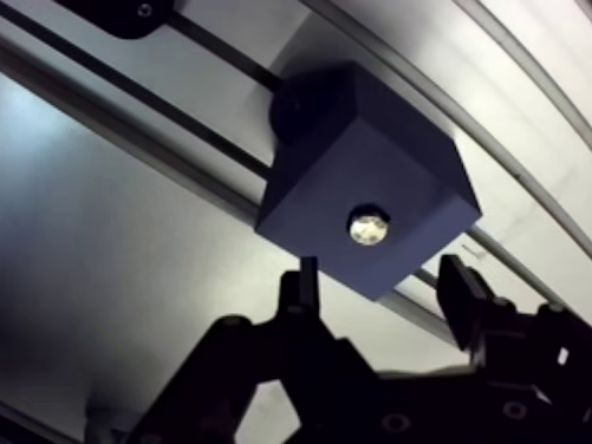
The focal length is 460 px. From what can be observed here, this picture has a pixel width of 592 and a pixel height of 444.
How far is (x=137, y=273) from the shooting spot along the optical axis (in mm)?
321

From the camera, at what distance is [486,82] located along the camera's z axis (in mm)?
220

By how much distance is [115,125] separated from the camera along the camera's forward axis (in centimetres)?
25.5

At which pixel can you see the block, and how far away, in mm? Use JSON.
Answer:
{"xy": [392, 177], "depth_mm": 183}

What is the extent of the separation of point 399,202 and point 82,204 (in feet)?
0.697

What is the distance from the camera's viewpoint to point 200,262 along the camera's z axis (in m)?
0.307

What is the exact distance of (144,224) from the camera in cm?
29.1

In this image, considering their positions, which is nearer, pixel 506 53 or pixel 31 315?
pixel 506 53

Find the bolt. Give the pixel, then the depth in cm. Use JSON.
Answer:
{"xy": [366, 226], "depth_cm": 19.6}

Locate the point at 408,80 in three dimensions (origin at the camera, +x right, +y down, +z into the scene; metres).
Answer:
(0.060, -0.076, 0.229)

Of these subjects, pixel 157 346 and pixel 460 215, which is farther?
pixel 157 346

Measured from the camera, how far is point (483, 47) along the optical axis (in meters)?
0.208

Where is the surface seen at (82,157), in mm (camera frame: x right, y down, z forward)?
(-134, -41, 261)

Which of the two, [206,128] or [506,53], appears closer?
[506,53]

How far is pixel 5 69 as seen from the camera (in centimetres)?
22.7

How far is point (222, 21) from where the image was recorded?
215 mm

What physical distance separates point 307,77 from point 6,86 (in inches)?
7.33

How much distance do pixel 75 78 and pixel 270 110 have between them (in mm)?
123

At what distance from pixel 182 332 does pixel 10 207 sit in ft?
0.568
